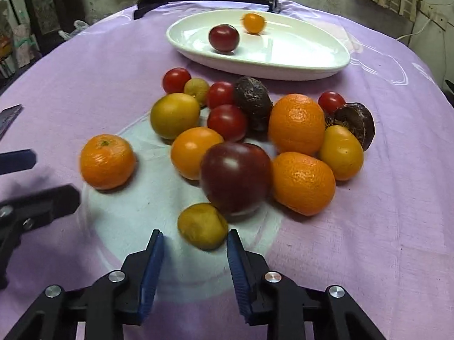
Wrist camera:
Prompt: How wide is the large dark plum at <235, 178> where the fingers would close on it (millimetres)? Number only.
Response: 38

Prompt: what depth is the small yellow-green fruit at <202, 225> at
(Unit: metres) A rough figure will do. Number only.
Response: 0.11

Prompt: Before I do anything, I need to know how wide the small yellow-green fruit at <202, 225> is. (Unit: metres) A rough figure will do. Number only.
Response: 0.03

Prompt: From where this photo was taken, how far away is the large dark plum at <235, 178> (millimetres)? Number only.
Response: 105

